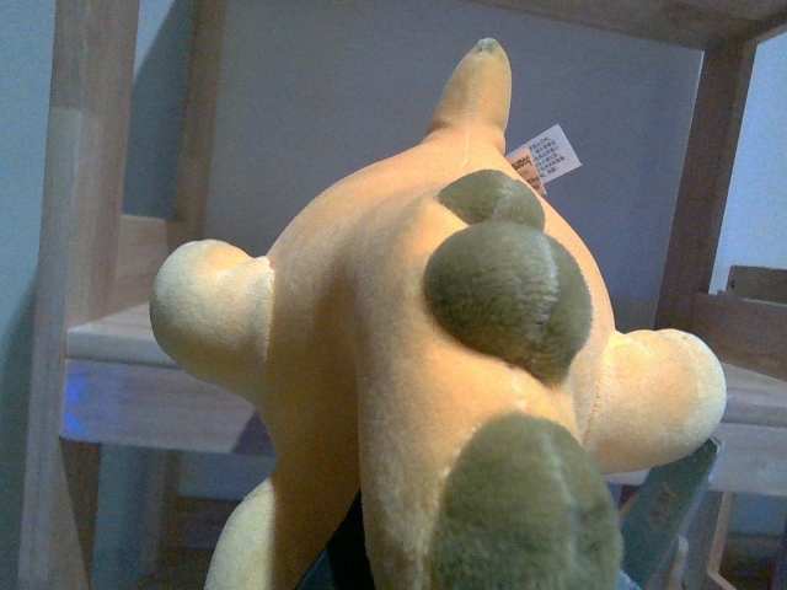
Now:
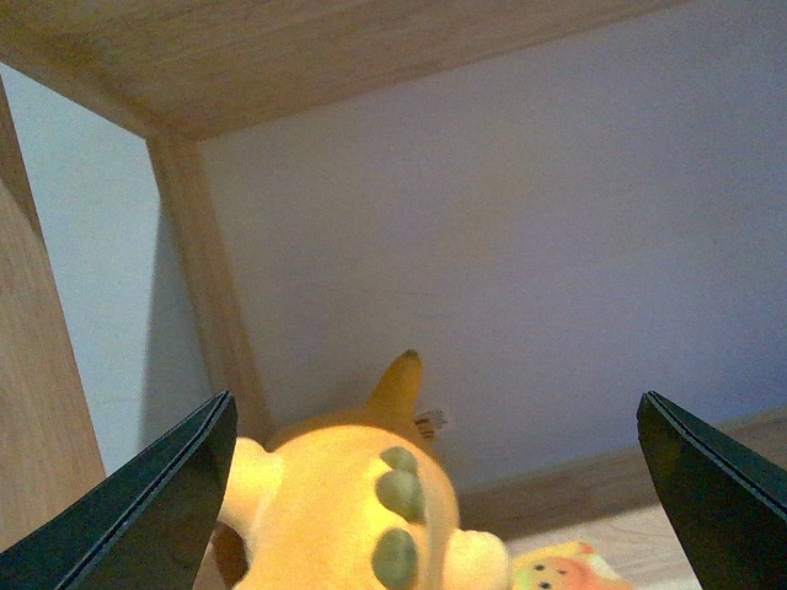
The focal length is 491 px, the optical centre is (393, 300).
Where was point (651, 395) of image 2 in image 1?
on the gripper
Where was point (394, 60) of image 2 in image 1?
out of view
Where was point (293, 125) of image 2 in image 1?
out of view
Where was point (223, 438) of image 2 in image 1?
on the gripper
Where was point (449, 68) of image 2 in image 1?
out of view
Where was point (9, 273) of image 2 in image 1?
out of view
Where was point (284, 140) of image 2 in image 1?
out of view
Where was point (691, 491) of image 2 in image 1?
on the gripper
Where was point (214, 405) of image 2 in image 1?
on the gripper
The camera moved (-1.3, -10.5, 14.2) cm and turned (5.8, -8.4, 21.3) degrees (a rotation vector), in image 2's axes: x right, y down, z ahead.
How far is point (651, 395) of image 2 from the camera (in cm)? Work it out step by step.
In image 1: it moves with the camera, so can't triangulate
Depth ≈ 9.7 cm
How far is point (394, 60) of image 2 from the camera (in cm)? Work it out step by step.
In image 1: out of view, so can't triangulate
Depth ≈ 38.6 cm
